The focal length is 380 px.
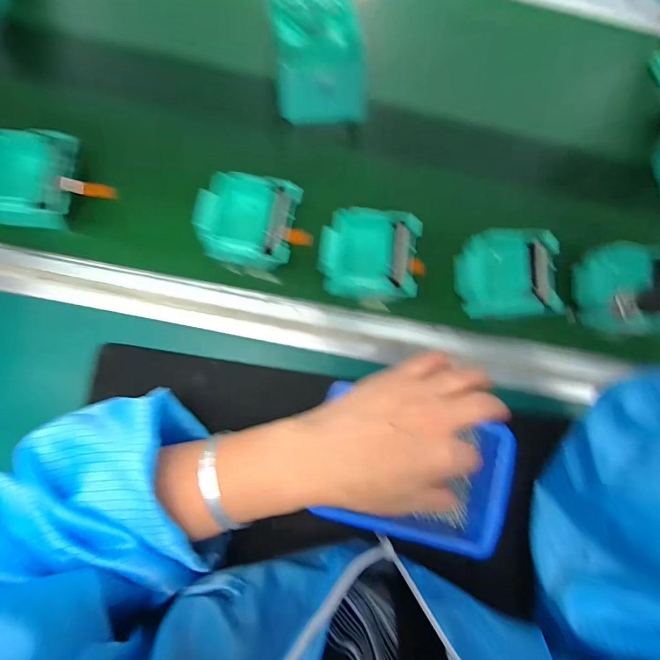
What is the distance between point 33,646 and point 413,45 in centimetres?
71.3

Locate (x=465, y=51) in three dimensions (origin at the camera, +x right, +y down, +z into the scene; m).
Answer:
(0.190, -0.389, 0.524)

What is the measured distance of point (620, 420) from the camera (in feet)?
0.770

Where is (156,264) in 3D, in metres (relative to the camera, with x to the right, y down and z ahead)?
(-0.243, -0.092, 0.540)

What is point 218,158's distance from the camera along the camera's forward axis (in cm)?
57.6

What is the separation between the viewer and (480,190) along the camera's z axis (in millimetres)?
552

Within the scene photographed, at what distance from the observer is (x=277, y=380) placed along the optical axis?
353 mm

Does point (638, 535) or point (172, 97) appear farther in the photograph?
point (172, 97)

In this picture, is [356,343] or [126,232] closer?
[356,343]

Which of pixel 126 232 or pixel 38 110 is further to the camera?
pixel 126 232

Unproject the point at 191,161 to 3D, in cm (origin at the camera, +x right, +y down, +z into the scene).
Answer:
(-19.9, -24.4, 55.5)

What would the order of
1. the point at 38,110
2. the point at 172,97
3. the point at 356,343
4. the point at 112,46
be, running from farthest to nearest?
the point at 172,97 → the point at 112,46 → the point at 38,110 → the point at 356,343

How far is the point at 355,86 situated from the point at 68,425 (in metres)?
0.380

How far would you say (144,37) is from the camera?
1.592 ft

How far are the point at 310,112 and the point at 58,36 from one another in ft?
0.997

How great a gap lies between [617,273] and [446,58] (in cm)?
39.4

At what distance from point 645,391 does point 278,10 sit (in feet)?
1.522

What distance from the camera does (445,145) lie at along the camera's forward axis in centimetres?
56.6

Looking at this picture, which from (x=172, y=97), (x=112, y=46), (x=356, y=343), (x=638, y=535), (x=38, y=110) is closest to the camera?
(x=638, y=535)

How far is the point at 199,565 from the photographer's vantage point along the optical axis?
9.59 inches

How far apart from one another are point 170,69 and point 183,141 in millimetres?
87

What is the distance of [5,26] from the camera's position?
15.24 inches

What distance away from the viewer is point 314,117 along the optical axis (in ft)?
1.219
